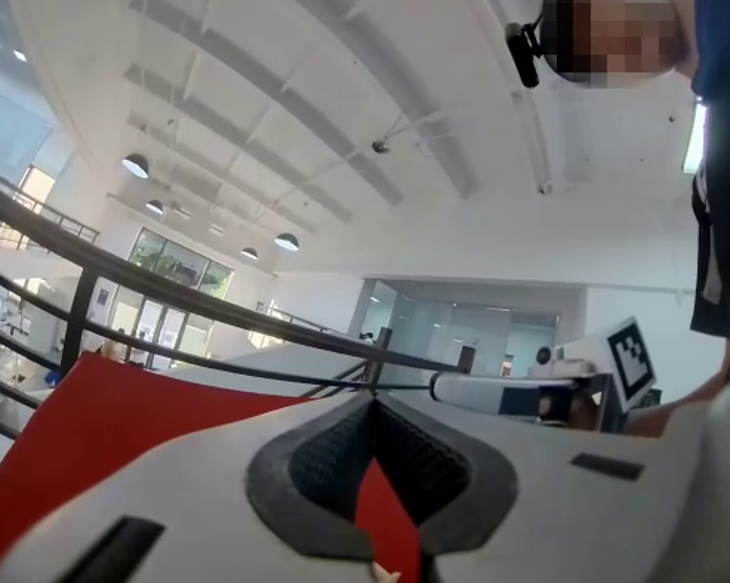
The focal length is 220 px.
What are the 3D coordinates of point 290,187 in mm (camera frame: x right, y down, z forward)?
(-1781, -2475, 4842)

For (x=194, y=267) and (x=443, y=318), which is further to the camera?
(x=194, y=267)

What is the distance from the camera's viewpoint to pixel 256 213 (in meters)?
6.216

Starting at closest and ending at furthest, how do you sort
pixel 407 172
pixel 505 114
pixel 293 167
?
pixel 505 114
pixel 407 172
pixel 293 167

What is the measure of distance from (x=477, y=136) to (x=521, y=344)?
5618 mm

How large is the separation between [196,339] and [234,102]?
7.114m

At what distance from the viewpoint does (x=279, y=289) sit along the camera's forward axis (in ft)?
23.102

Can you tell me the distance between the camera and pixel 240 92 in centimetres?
255.9

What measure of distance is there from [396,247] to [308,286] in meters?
2.928

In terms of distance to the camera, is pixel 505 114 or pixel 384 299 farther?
pixel 384 299

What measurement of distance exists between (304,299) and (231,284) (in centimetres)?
289.4

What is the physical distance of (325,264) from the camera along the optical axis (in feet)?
17.814

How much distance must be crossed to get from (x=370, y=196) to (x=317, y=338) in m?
4.115

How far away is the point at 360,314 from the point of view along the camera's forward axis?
4.622 meters

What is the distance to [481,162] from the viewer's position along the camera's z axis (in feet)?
8.700

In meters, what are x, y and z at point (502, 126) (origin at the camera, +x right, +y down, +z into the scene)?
(1.643, -1.958, 1.985)

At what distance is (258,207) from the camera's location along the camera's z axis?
5933 mm

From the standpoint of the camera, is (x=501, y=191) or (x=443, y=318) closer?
(x=501, y=191)

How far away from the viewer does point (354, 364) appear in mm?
3154

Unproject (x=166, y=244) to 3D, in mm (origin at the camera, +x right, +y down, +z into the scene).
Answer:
(-6294, -1382, 5624)

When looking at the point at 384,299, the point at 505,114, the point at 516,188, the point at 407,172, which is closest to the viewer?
the point at 505,114

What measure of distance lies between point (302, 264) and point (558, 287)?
229.94 inches

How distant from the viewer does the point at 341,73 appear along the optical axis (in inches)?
82.18
